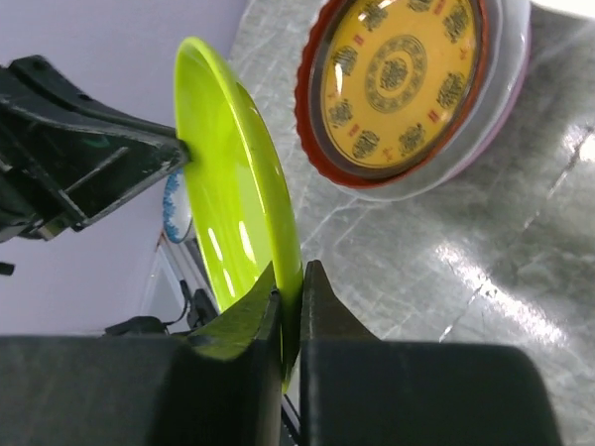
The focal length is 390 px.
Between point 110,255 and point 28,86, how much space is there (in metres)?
0.562

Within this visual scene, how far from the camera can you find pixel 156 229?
761 millimetres

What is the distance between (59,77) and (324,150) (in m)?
0.188

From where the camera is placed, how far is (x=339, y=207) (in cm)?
40.1

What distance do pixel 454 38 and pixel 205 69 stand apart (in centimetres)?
16.3

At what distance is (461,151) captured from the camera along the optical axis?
0.245m

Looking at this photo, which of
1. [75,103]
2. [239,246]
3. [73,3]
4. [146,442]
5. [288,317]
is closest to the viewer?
[146,442]

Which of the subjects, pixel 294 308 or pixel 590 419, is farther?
pixel 590 419

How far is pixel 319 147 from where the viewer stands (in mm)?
321

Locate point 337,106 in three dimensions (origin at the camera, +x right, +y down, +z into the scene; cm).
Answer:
(3.3, -9.7, 32.1)

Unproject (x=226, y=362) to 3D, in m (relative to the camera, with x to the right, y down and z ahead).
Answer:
(-0.009, 0.017, 0.048)

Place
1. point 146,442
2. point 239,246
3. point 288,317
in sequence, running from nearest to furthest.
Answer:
point 146,442
point 288,317
point 239,246

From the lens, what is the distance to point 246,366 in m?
0.061

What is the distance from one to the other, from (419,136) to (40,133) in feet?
0.768

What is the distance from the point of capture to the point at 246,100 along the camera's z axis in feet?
0.381

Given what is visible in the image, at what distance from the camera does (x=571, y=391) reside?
23.5 centimetres

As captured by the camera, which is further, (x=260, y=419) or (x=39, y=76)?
(x=39, y=76)

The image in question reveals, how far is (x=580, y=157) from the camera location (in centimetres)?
23.7

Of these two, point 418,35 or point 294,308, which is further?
point 418,35

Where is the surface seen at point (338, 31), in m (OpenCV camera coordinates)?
(0.034, -0.156, 0.313)

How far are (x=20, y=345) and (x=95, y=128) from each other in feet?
0.702

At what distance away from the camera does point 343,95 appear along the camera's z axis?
1.044 feet

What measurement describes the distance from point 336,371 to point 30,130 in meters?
0.258
